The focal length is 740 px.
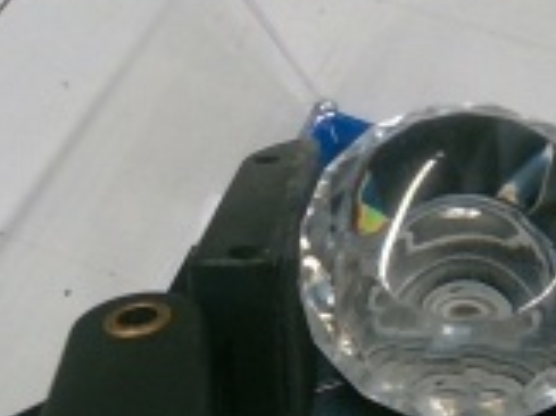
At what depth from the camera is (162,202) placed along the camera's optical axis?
230mm

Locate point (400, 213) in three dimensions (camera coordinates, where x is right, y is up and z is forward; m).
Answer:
(0.016, -0.001, 0.097)

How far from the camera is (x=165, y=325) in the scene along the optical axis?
79 millimetres

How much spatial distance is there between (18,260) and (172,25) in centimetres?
9.1

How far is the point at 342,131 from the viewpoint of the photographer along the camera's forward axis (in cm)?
21.1

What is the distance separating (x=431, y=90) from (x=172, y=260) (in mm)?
94

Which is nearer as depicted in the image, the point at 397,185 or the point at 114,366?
the point at 114,366

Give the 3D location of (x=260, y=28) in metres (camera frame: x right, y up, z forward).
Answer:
(-0.004, 0.059, 0.254)

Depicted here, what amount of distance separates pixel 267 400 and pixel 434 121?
0.042m

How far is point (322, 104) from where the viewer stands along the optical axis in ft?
0.703

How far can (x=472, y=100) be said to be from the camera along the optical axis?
0.226m

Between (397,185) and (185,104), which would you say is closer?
(397,185)

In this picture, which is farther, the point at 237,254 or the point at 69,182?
the point at 69,182

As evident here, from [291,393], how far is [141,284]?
13.8cm

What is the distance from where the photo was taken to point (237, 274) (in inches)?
3.21

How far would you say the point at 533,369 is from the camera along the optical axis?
83 millimetres

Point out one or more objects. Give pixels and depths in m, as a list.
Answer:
- stamp [462, 288]: 0.092 m

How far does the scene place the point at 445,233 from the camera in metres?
0.095
